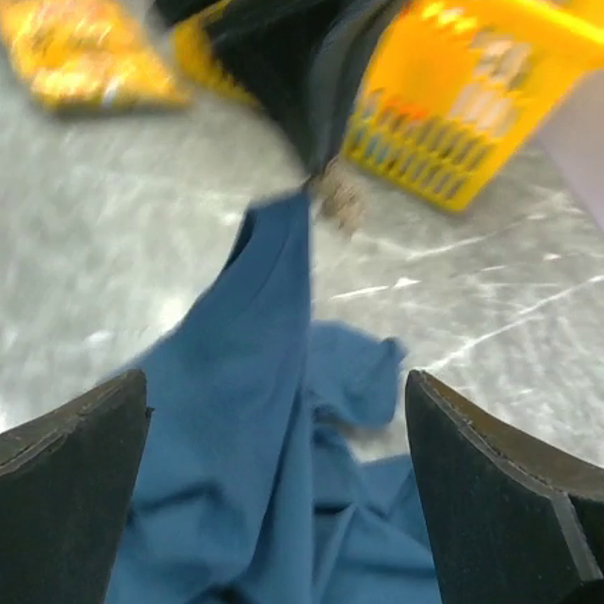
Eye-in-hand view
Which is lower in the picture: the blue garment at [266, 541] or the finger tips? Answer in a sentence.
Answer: In the picture, the blue garment at [266, 541] appears lower than the finger tips.
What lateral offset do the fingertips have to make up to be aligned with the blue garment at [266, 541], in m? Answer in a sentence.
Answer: Seen from the wrist camera, the blue garment at [266, 541] is offset from the fingertips by 0.011 m to the left.
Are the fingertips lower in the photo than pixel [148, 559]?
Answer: No.
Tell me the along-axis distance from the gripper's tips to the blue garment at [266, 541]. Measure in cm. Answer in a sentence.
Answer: The forward distance from the fingertips along the gripper's axis to the blue garment at [266, 541] is 2.2 cm.
